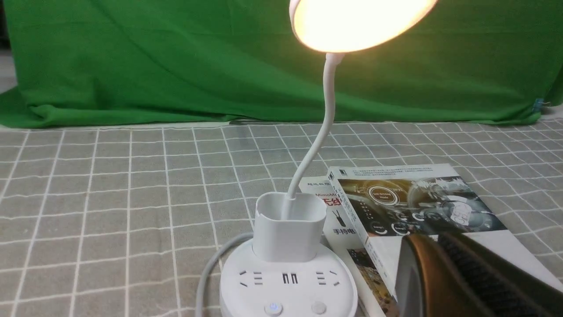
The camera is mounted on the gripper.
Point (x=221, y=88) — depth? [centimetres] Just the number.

70.5

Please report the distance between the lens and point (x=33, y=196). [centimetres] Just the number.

52.3

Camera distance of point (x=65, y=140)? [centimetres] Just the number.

63.8

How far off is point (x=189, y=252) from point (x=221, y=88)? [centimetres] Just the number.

33.7

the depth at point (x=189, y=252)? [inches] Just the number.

18.4

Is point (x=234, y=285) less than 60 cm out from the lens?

Yes

